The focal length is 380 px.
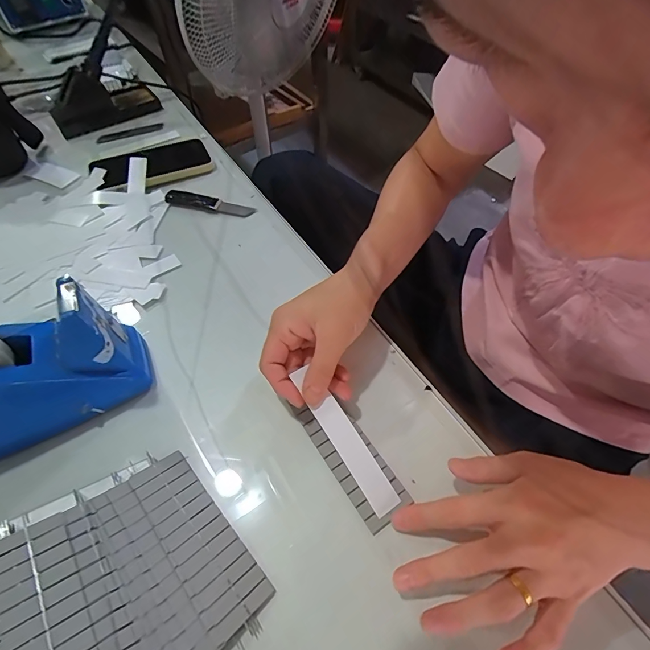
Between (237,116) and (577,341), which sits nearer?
(577,341)

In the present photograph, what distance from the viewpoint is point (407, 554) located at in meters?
0.26

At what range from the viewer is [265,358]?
0.983ft

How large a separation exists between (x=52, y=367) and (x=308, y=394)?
194mm

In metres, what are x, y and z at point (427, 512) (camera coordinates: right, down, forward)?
(0.070, 0.128, 0.259)

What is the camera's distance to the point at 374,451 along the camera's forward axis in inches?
11.80

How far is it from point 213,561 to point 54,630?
89 millimetres

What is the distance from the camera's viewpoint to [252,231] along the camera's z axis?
1.514 feet

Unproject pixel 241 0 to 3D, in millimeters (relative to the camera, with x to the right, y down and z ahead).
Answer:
(-148, -574, 667)

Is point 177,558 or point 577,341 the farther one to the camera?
point 577,341

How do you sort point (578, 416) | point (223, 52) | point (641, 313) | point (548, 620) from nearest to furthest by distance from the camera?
point (548, 620), point (641, 313), point (578, 416), point (223, 52)

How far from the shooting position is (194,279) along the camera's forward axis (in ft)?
1.39

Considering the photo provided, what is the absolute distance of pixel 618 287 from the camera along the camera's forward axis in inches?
9.74

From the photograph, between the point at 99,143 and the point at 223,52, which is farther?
the point at 223,52

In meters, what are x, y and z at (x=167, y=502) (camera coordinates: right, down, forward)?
(-0.115, 0.129, 0.275)

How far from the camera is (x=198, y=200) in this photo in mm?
489

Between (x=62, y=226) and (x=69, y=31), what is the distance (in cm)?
63.9

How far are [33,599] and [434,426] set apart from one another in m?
0.29

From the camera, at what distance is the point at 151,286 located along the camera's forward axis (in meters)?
0.41

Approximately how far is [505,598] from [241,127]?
143.8 centimetres

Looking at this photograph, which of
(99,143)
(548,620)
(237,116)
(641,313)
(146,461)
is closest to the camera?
(548,620)

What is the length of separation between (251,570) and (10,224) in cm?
48.7

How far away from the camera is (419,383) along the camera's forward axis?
1.113 ft
